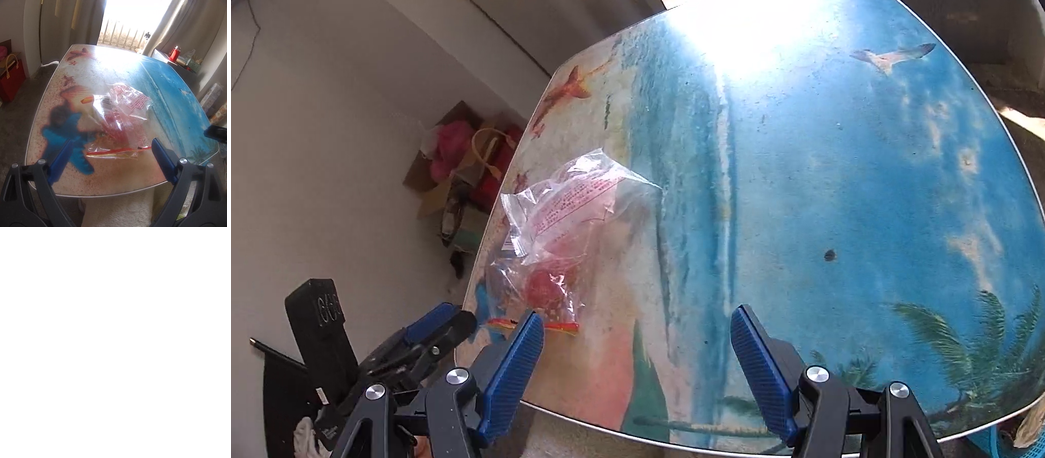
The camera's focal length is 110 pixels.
So how far away from us is the small orange-yellow wrapper at (x=87, y=100) in this picture?
[1] 9 inches
[2] 5 inches
=> 1
In this picture, how far from the camera is the spot at pixel (x=176, y=54)?
[1] 33 inches
[2] 64 inches
=> 1
distance from camera to the spot at pixel (x=66, y=100)?
[1] 24 inches
[2] 14 inches
[3] 39 inches
[4] 9 inches
=> 4
distance camera the spot at pixel (x=49, y=51)
[1] 61 inches
[2] 35 inches
=> 2
how far away is the spot at pixel (x=192, y=85) from the camera in this shot
[1] 48 inches
[2] 16 inches
[3] 28 inches
[4] 9 inches
=> 1
Give me the direct distance from the spot at pixel (x=192, y=85) to the small orange-yellow wrapper at (x=87, y=100).
[1] 63 inches
[2] 127 inches
=> 1
